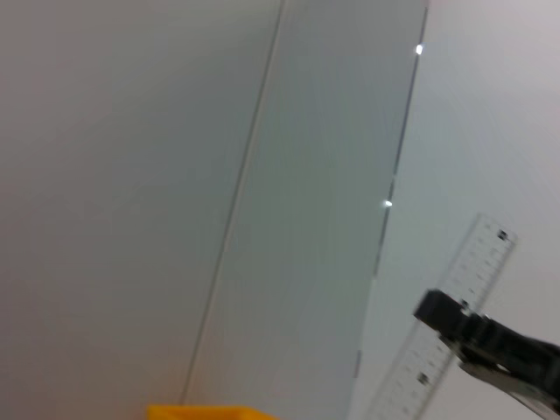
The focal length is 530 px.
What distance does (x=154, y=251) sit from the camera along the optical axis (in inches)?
20.24

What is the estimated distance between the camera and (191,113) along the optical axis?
54.2 cm

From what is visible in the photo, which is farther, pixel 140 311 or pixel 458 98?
pixel 458 98

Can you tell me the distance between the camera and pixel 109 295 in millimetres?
477

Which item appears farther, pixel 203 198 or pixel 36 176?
pixel 203 198

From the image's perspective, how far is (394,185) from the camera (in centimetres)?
94.1

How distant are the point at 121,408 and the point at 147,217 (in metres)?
0.177

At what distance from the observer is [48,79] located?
1.367 feet

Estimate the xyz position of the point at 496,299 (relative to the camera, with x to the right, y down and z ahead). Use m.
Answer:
(0.329, 0.130, 0.796)

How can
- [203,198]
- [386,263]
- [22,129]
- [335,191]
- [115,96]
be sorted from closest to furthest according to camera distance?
[22,129], [115,96], [203,198], [335,191], [386,263]

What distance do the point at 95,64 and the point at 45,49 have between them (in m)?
0.044

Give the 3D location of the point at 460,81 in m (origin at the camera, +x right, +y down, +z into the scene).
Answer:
(0.323, -0.226, 0.929)

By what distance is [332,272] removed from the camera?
31.32 inches

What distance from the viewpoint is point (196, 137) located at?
1.805 feet

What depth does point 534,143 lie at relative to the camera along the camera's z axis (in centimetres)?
83.2

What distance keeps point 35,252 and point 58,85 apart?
13.2cm

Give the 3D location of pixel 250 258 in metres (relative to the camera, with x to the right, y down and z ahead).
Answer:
(-0.028, 0.055, 0.634)

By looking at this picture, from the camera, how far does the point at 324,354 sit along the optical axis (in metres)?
0.790

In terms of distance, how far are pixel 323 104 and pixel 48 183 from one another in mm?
424

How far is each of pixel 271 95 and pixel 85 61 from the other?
25.7cm

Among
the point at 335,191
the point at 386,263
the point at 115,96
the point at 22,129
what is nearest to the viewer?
the point at 22,129

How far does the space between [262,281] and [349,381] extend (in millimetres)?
310
